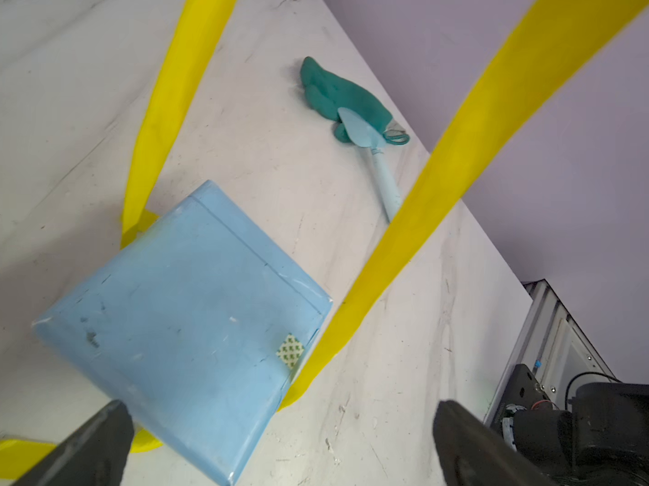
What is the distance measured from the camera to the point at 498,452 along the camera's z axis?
7.9cm

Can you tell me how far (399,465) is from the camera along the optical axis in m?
0.317

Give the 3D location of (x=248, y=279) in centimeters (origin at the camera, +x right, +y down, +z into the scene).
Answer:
(-5.5, 2.4, 21.2)

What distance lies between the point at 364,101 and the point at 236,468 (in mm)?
491

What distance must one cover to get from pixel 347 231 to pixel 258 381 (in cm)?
24.2

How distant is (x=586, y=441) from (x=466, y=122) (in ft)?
1.217

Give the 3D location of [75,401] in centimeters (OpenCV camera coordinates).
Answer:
(-17.2, 10.3, 19.2)

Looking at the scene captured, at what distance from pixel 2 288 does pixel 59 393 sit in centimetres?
8.1

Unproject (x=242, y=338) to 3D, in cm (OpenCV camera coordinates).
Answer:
(-5.4, 5.9, 19.5)

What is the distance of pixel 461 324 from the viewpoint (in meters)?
0.457

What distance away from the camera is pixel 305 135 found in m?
0.427

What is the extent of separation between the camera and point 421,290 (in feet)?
1.436

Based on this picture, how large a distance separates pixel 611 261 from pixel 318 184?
0.517 m

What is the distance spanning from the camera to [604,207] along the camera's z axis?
54.4 centimetres

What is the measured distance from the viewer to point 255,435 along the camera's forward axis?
180 millimetres

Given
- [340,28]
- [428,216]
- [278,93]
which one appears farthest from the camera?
[340,28]

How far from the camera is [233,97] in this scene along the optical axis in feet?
1.243

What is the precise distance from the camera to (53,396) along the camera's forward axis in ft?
0.609

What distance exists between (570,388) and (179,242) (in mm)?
633

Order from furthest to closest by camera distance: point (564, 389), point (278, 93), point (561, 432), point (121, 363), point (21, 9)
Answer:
1. point (564, 389)
2. point (278, 93)
3. point (561, 432)
4. point (21, 9)
5. point (121, 363)

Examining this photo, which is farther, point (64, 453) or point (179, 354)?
point (179, 354)

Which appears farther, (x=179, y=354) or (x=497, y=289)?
(x=497, y=289)
